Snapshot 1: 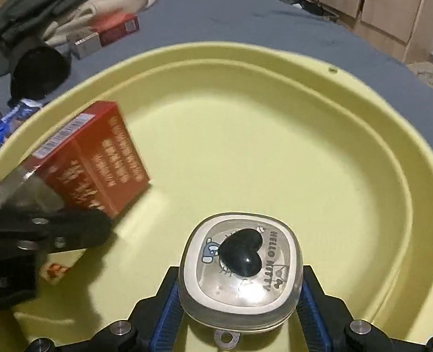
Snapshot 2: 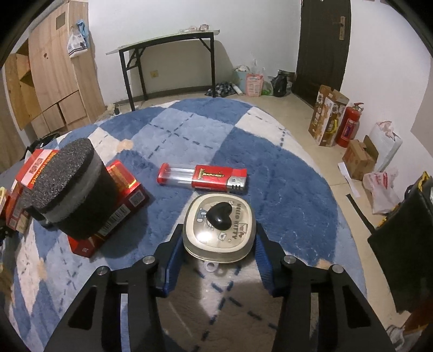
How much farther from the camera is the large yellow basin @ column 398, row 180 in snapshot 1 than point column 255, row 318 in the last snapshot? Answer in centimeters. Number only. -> 5.0
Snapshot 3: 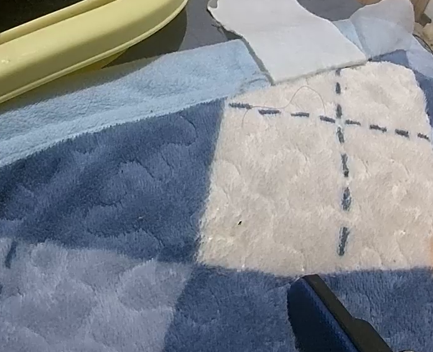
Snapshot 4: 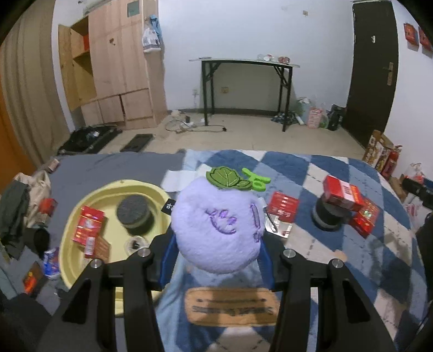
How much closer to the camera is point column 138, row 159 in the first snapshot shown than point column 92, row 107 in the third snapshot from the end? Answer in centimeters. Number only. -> 122.1
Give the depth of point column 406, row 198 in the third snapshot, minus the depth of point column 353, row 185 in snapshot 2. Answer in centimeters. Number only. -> -61.1
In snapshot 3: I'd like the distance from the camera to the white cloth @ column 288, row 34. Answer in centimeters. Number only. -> 20.6
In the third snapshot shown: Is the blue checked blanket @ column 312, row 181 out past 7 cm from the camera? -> yes
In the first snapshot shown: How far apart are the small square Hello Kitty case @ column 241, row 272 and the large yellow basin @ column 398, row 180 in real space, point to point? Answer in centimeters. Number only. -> 10.3
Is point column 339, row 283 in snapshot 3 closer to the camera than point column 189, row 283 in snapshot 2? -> no
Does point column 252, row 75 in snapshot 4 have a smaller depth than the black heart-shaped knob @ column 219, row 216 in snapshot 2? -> no
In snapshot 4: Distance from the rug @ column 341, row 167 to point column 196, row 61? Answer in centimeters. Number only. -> 191.0
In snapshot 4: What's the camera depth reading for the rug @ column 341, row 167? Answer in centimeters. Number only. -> 39.8
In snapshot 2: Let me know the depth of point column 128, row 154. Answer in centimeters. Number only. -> 18.9
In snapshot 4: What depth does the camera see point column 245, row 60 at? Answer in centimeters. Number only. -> 121.8
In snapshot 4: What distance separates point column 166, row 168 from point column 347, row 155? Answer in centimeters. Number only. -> 175.0
